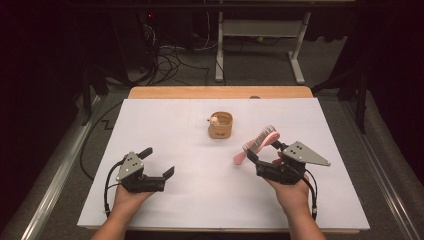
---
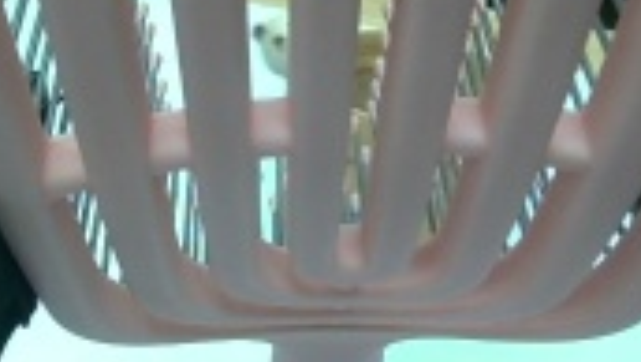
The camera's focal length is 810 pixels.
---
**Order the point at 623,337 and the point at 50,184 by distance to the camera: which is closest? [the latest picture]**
The point at 50,184

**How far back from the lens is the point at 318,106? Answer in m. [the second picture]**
0.072 meters

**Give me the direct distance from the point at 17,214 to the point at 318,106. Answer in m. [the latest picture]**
0.033 meters

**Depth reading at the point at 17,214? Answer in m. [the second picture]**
0.080 meters

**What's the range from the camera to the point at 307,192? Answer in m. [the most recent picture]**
0.080 meters

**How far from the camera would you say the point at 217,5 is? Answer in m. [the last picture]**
0.064 meters

